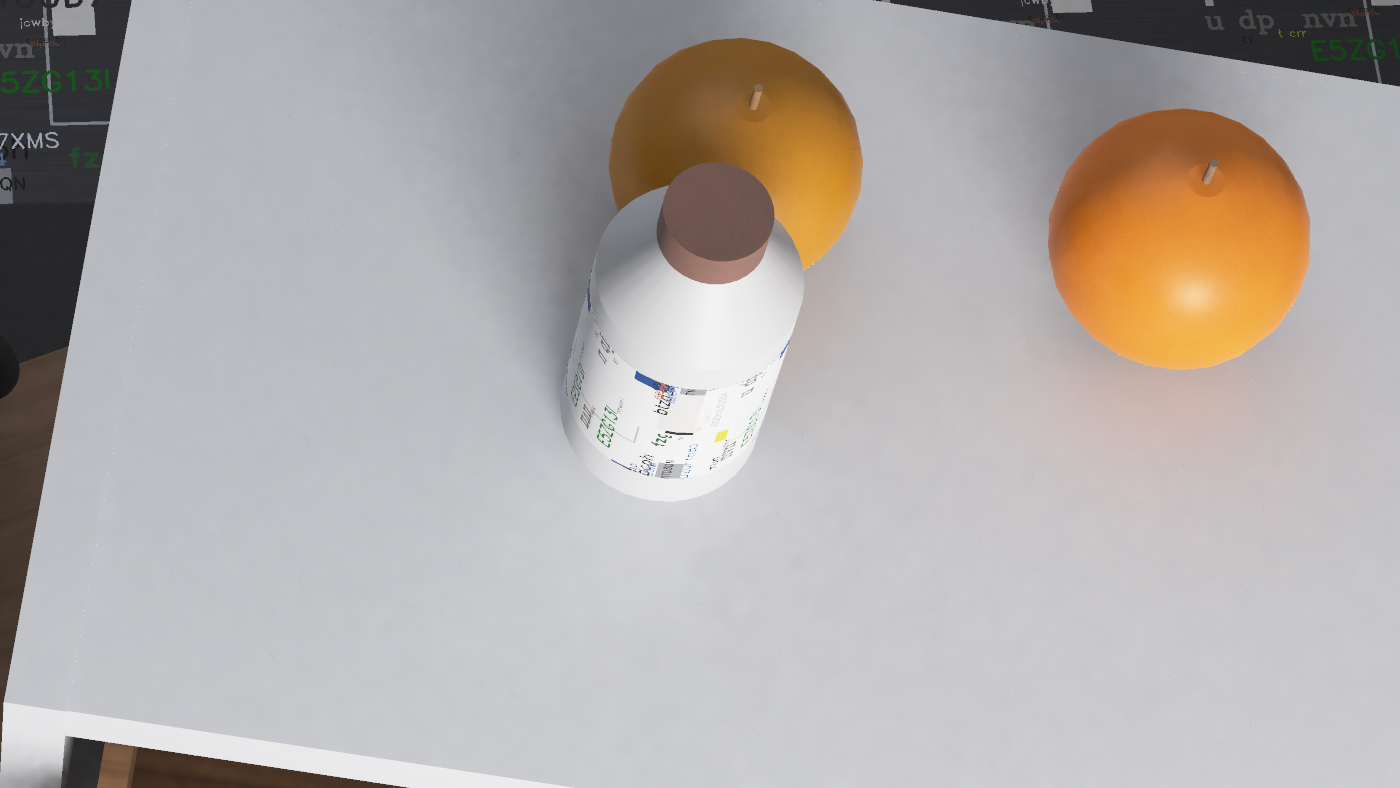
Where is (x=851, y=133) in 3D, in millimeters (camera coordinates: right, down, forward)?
(43, -74, 1470)

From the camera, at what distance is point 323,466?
1.459 meters

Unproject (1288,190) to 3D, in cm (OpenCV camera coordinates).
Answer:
(16.7, -5.8, 147.2)

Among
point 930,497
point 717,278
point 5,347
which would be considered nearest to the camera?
point 717,278

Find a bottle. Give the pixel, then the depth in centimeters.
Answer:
(682,335), 139.1 centimeters

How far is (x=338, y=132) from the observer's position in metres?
1.508

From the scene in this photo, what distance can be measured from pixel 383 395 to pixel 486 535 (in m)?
0.052

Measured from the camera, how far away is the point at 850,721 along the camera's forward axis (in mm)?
1446

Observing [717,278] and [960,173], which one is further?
[960,173]

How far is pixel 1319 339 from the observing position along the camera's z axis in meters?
1.522

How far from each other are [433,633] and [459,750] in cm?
3.6

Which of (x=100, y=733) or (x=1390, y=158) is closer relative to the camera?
(x=100, y=733)

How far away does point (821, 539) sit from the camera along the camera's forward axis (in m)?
1.470

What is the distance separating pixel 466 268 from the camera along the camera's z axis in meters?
1.493

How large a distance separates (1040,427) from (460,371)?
16.8 centimetres

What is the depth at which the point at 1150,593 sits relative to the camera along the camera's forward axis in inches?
58.14

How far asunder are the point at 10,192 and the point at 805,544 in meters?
1.399

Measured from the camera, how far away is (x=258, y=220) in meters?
1.491
